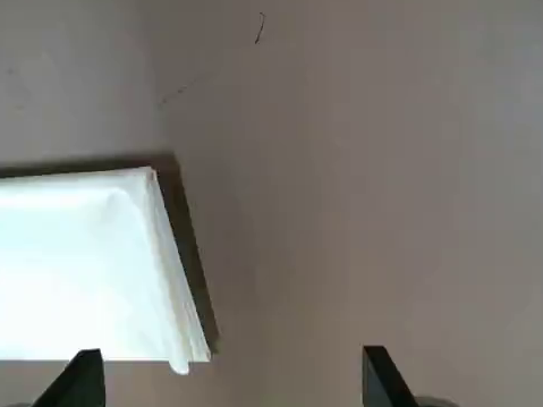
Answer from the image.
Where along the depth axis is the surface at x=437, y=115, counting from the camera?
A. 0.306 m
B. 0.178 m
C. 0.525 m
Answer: A
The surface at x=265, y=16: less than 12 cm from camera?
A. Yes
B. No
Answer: B
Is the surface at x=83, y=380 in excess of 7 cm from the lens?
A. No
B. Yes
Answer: B
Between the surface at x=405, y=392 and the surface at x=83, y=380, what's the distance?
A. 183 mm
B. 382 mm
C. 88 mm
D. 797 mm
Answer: C
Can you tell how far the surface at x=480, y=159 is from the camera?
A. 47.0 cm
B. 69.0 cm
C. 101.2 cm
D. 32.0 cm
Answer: D
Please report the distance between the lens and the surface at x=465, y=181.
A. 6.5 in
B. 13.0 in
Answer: B
